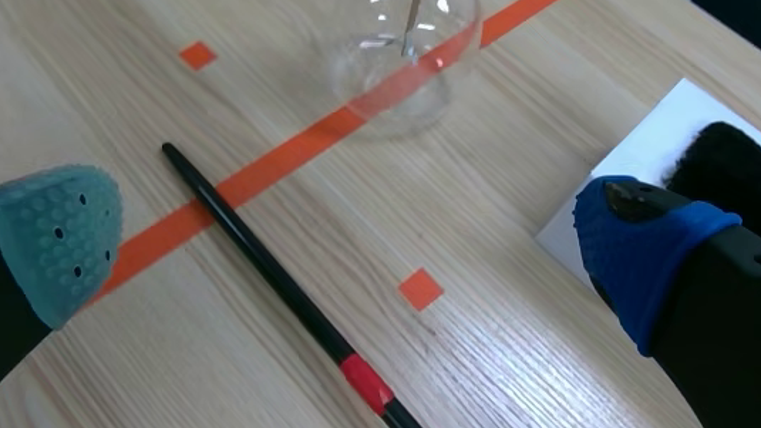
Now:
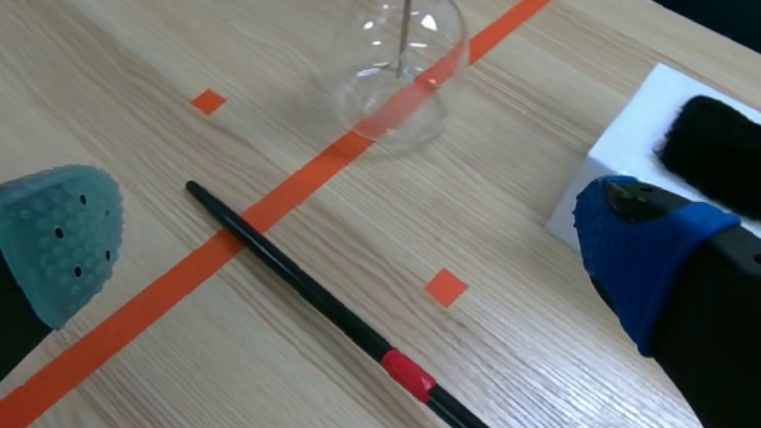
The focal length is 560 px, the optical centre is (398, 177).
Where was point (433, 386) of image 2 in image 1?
[390, 400]
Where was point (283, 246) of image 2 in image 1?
[257, 225]
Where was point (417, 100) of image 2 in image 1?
[420, 81]
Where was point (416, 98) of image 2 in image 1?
[418, 79]
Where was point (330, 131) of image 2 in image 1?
[324, 104]
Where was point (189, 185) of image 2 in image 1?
[166, 147]
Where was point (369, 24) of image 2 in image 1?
out of view
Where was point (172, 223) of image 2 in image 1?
[143, 186]
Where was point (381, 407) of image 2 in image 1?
[336, 410]
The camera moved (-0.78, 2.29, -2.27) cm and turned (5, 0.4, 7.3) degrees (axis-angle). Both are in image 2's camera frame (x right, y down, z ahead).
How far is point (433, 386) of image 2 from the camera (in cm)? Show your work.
Same point in image 1: (390, 400)
Lens distortion: small
Corrected for the turn = (390, 400) rotated by (-5, -0.4, -7.3) degrees = (418, 458)
Shift in y = 458 - 386 = 72 px
Pixels from centre = 458 - 177 = 281 px
Depth = (focal length × move down - pixels from centre × move ahead) / shift = (560 × 2.29 - 281 × (-2.27)) / 72 = (1282.4 - (-637.87)) / 72 = 1920.27 / 72 = 26.7 cm
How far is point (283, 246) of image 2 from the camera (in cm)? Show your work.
Same point in image 1: (257, 225)
Lens distortion: small
Corrected for the turn = (257, 225) rotated by (-5, -0.4, -7.3) degrees = (262, 293)
Shift in y = 293 - 246 = 47 px
Pixels from centre = 293 - 177 = 116 px
Depth = (focal length × move down - pixels from centre × move ahead) / shift = (560 × 2.29 - 116 × (-2.27)) / 47 = (1282.4 - (-263.32)) / 47 = 1545.72 / 47 = 32.9 cm
